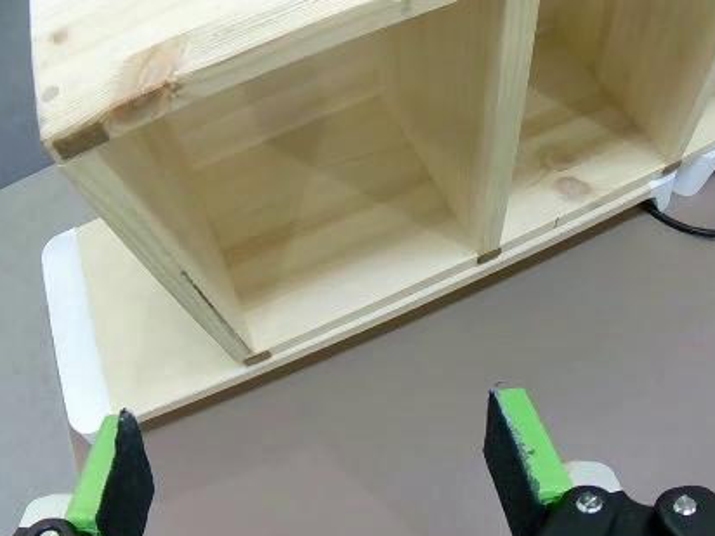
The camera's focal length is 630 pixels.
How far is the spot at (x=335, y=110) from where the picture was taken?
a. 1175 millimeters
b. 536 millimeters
b
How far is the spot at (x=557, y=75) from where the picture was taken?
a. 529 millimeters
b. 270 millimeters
a
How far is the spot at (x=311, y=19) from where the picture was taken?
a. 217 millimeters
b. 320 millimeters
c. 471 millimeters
a
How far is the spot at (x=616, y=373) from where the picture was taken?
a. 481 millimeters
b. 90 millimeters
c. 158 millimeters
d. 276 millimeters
a
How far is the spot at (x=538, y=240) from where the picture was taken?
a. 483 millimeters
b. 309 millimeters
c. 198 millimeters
a
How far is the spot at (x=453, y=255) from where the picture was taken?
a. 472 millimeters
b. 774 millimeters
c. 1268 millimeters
a
